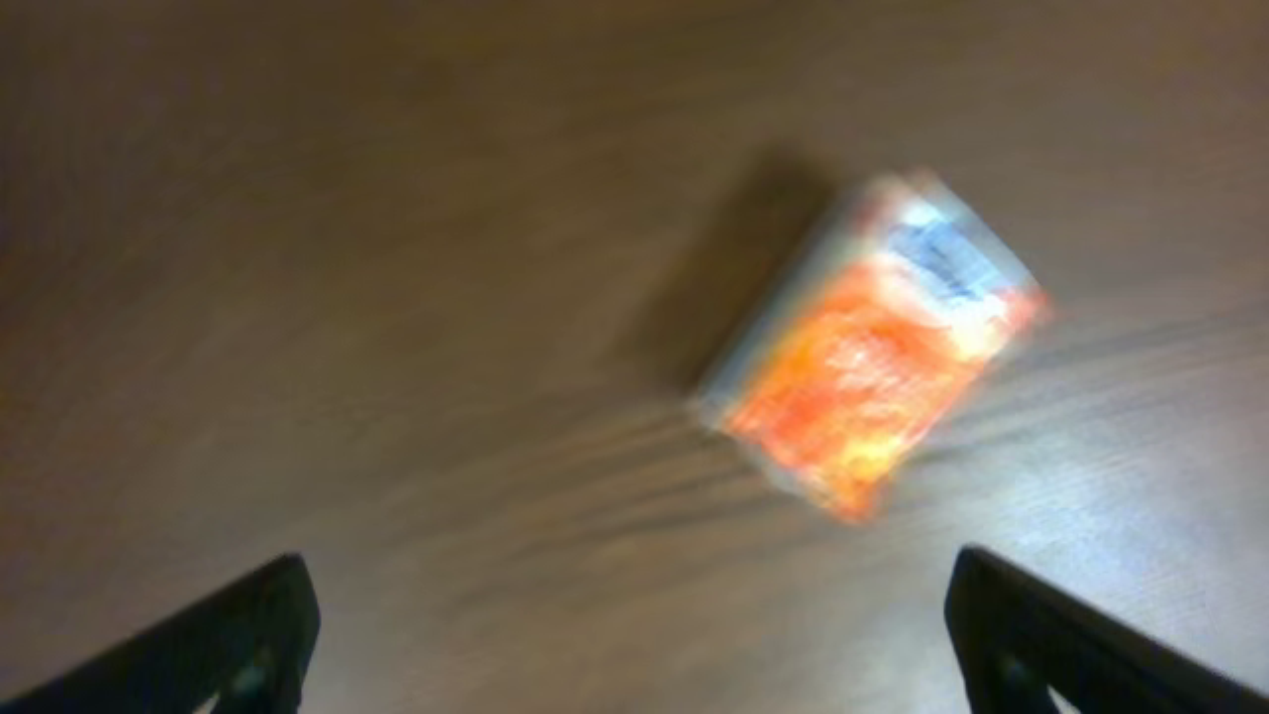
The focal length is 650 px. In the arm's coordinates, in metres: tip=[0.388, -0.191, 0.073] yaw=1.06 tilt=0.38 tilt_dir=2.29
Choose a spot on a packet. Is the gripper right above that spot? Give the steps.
Packet: at (905, 300)
Going straight down, the gripper lands at: (595, 451)
Offset right in the picture ≈ 0.073 m
Offset up in the picture ≈ 0.042 m
Picture right, in the arm's axes = (cos(yaw), sin(yaw)) = (cos(1.06), sin(1.06)) = (0.489, 0.872)
Picture up, in the arm's axes = (-sin(yaw), cos(yaw)) = (-0.872, 0.489)
Move = offset right × picture right + offset up × picture up = 0.073 × (0.489, 0.872) + 0.042 × (-0.872, 0.489) = (-0.001, 0.084) m
Target = tip + move = (0.388, -0.191) + (-0.001, 0.084) = (0.387, -0.107) m
Length of the move = √((-0.001)² + 0.084²) = 0.084 m
Lined up (within 0.02 m)? 0.084 ≥ 0.02, so no
